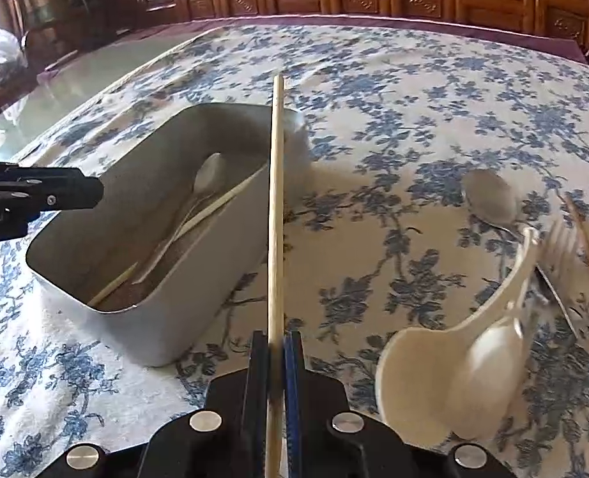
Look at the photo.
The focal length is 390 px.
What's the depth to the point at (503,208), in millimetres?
Around 260 mm.
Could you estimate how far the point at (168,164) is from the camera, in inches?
It's 12.7 in away.
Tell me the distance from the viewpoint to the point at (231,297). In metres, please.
The camera is 0.238 m from the point at (231,297).
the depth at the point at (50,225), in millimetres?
230 mm, roughly.
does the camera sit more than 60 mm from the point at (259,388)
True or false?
true
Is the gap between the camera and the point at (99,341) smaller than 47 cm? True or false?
true
